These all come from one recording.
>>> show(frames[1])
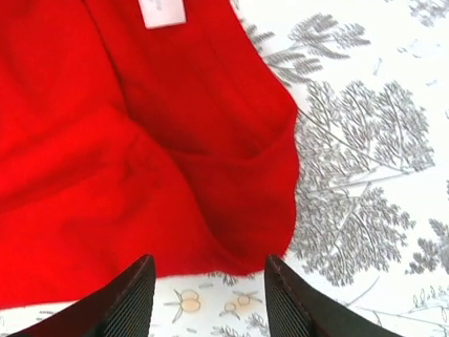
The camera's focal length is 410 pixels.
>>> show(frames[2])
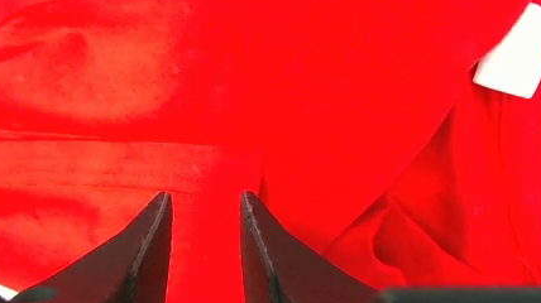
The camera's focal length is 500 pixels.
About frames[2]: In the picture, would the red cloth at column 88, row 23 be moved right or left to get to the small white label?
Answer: right
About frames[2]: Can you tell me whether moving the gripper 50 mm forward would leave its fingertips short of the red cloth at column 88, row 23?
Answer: yes
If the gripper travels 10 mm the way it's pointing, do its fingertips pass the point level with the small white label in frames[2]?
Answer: no
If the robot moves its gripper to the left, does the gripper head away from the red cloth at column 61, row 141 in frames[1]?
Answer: no
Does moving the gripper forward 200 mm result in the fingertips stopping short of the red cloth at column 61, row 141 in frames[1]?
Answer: no
